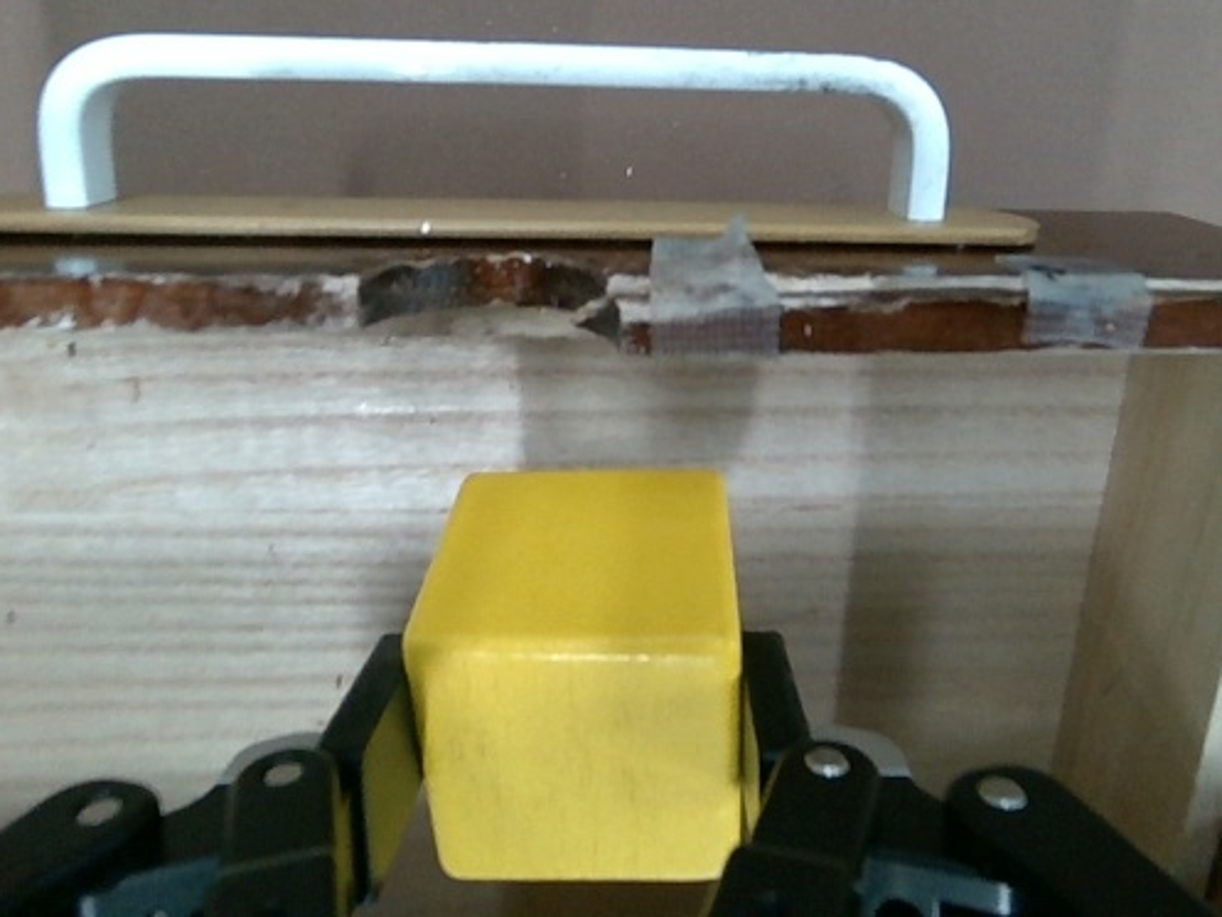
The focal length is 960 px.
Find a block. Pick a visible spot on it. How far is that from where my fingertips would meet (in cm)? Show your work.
Where the fingertips would meet: at (580, 677), depth ~ 16.4 cm
Block: at (576, 672), depth ~ 13.3 cm
Ahead = object depth - fingertip depth = 13.3 - 16.4 = -3.1 cm
Right of the fingertips ~ 0.1 cm
Down from the fingertips ~ -1.2 cm
Straight-line distance = sqrt(ahead**2 + right**2 + down**2) = sqrt((-3.1)**2 + 0.1**2 + (-1.2)**2) = 3.3 cm
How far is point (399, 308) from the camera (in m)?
0.149
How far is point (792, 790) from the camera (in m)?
0.110
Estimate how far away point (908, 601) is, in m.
0.243
